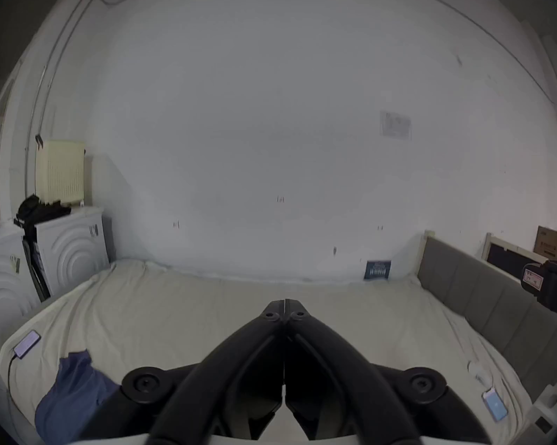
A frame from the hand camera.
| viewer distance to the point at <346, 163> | 102.3 cm |
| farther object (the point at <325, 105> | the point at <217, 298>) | The point at <325, 105> |
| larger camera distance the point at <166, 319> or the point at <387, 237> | The point at <387, 237> |
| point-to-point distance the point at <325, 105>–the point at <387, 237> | 85.6 cm |
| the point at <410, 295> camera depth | 85.5 cm |
